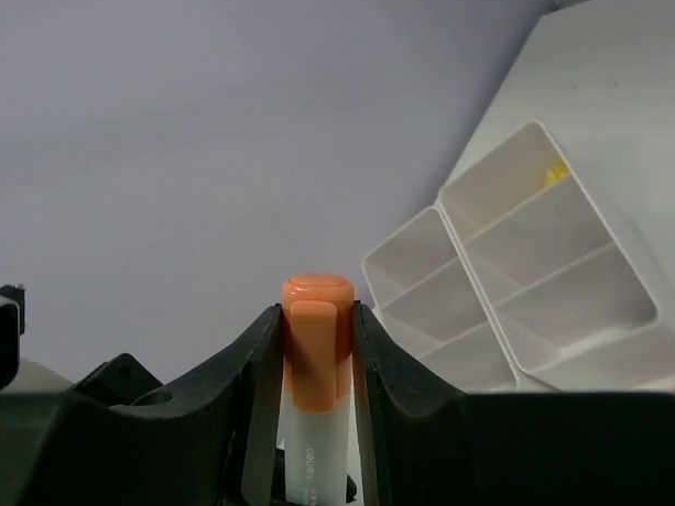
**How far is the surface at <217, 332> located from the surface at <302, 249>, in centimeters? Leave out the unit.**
15.3

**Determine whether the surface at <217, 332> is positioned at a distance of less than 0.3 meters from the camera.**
no

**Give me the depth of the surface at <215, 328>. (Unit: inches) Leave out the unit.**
21.8

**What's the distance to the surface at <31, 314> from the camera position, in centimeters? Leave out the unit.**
46.9

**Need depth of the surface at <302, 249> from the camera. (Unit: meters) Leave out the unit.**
0.571

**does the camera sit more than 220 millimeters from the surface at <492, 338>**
yes

